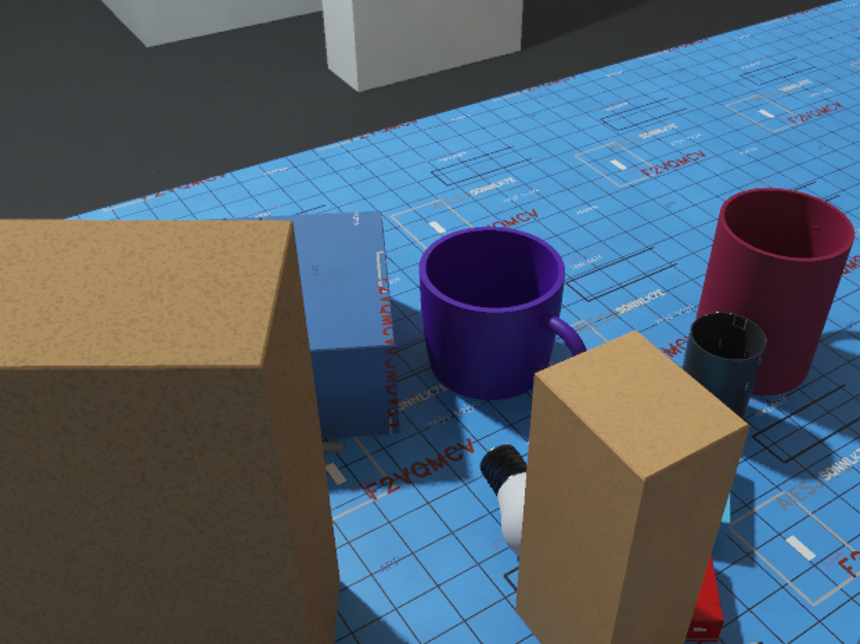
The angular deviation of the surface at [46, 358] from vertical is 90 deg.
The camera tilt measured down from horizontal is 39 deg.
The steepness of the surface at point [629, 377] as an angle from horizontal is 0 deg.
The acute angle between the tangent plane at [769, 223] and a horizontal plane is 90 deg.
